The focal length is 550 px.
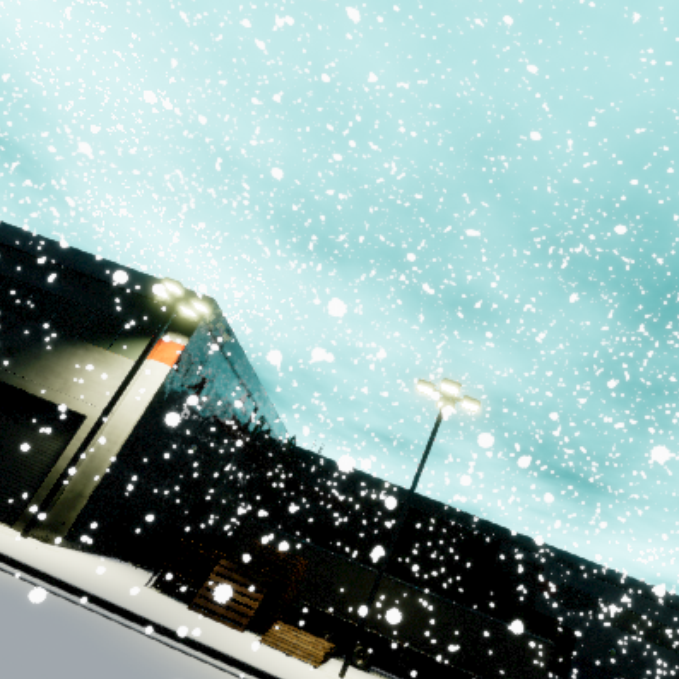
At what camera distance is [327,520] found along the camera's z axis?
1627 inches

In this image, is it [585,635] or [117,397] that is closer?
[117,397]

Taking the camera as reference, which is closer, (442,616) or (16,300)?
(442,616)

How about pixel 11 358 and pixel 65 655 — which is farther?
pixel 11 358

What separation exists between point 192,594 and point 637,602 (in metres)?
33.2

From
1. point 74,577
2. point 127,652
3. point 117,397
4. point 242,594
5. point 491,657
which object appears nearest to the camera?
point 127,652

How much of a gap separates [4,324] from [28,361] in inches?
89.7

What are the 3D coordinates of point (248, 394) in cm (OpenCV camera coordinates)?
(-493, 326, 3219)

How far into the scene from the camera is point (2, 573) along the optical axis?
44.1 ft

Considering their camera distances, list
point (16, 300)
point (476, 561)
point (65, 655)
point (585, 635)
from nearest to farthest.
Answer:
point (65, 655) < point (16, 300) < point (476, 561) < point (585, 635)

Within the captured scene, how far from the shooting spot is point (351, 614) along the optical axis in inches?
961

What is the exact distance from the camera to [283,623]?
18.1 meters

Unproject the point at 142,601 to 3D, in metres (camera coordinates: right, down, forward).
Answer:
(-5.29, 7.28, 15.68)

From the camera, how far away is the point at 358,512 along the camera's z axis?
3324 centimetres

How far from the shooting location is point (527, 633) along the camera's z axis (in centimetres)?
2322

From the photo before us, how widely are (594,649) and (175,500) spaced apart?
98.5ft

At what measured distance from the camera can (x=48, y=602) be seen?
12294 millimetres

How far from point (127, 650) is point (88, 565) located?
888 centimetres

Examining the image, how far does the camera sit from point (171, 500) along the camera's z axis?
27.9 m

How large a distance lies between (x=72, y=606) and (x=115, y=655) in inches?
134

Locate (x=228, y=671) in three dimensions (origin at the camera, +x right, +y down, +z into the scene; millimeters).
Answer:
(-2368, 7363, 12214)

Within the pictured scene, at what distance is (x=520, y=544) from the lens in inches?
1528

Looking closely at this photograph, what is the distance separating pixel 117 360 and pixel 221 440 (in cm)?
895
